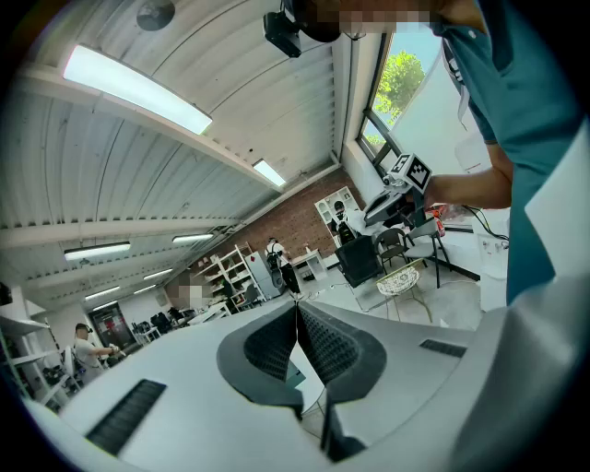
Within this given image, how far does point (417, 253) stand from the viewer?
1.648 metres

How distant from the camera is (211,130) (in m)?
1.493

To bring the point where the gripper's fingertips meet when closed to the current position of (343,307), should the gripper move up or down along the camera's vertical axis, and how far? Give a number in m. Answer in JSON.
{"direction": "down", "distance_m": 1.281}

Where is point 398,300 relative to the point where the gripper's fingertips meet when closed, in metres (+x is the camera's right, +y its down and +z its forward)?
(1.542, 0.938, 1.580)

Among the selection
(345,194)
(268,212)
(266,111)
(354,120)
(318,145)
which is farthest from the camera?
(268,212)

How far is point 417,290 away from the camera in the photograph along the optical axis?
161.7 cm

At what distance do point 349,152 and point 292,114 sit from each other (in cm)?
195.6

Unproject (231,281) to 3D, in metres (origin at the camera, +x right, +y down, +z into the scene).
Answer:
(-2.382, 1.789, 4.813)

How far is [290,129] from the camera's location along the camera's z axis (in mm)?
2281

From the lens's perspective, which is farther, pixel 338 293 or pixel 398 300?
pixel 338 293

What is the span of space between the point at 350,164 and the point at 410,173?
13.648 ft

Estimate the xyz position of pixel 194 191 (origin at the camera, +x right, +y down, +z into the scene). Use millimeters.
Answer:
(-2092, -888, 2441)

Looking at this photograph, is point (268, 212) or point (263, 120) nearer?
point (263, 120)

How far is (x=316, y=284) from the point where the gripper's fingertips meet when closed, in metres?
4.175

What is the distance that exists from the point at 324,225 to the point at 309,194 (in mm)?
1195

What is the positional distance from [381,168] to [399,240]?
185.2 centimetres

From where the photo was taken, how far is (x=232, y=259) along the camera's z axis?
17.333ft

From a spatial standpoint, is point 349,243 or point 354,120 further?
point 354,120

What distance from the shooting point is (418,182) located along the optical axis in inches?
9.54

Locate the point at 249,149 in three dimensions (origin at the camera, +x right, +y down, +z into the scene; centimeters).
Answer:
(-85.6, -157.6, 229.4)

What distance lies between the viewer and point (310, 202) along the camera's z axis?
469.7 cm

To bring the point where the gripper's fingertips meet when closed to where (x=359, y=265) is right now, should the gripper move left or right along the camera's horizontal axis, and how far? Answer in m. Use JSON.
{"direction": "right", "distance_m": 0.947}

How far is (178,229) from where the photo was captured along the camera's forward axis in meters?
2.913

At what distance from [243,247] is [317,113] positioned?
4711 mm

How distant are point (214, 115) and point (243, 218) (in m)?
4.249

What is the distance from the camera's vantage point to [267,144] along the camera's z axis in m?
2.391

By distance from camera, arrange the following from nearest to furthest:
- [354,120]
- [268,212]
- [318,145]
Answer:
[354,120] < [318,145] < [268,212]
